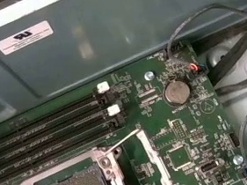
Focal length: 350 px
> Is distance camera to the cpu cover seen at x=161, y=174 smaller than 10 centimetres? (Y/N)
N
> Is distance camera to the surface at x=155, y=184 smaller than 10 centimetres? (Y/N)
N
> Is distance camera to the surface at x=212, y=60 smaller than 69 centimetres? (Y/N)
Y
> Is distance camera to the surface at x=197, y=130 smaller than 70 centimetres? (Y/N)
Y
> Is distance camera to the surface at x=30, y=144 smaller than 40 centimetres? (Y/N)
Y
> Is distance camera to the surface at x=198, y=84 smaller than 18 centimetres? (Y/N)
N
